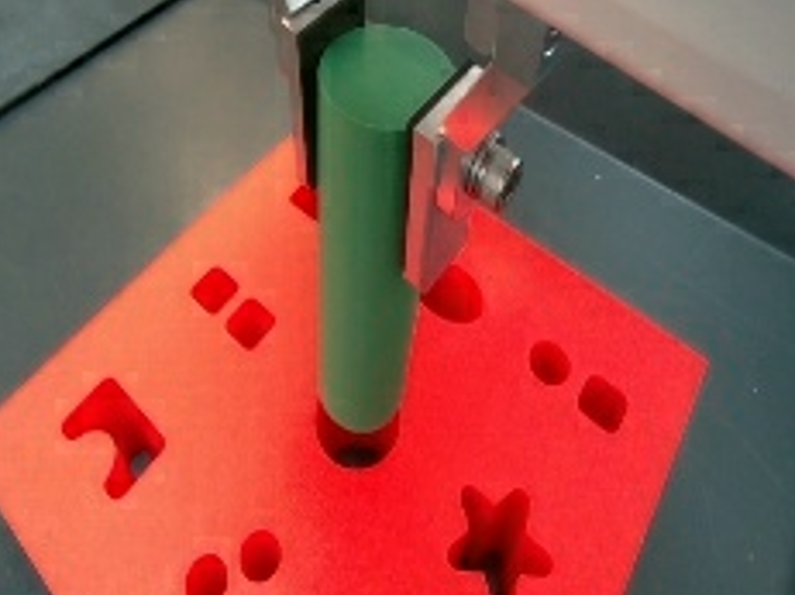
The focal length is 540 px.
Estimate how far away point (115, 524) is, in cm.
20.2
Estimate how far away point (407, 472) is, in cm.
21.2
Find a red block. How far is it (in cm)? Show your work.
Location: (166, 476)
Opposite edges: (32, 378), (620, 594)
Apparent span = sqrt((620 - 32)^2 + (594 - 378)^2) = 626 px
Real span ≈ 24.5 cm
Depth = focal length * real span / apparent span = 540 * 24.5 / 626 = 21.1 cm
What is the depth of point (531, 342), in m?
0.242
